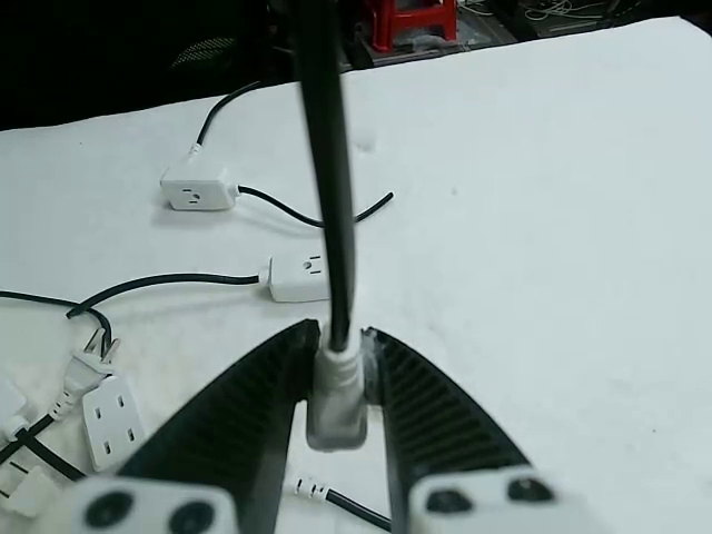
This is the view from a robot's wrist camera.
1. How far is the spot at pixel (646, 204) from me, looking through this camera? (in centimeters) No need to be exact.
36cm
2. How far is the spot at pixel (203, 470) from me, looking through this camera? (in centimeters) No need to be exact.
8cm
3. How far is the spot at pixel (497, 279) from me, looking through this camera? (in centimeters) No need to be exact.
32cm
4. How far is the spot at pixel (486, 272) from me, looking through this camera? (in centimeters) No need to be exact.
33cm
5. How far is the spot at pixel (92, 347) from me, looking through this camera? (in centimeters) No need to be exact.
30cm
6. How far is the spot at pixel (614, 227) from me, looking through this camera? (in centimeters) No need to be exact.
34cm
